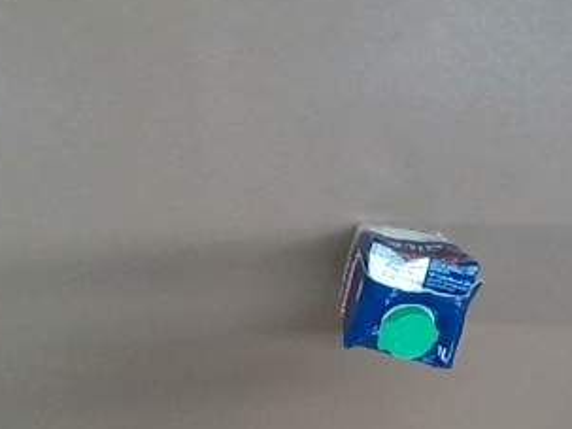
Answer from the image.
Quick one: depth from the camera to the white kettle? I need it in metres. No white kettle visible.
